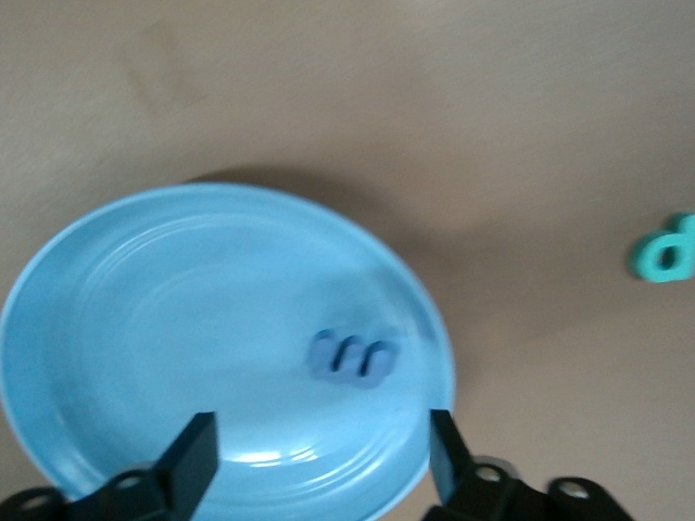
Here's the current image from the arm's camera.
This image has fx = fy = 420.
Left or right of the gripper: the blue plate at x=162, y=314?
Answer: To center on the blue plate at x=162, y=314, the arm must translate left.
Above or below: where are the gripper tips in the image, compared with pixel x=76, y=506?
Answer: The gripper tips appear above pixel x=76, y=506 in the image.
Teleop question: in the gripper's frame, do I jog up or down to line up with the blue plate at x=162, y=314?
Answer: To aim directly at the blue plate at x=162, y=314, the end effector must shift, in its own frame, up.
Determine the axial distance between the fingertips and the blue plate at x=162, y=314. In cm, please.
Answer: In the pointing direction, the distance still to close between the jaws and the blue plate at x=162, y=314 is 3.3 cm.
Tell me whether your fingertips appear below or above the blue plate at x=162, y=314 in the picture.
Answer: The fingertips appear below the blue plate at x=162, y=314 in the picture.
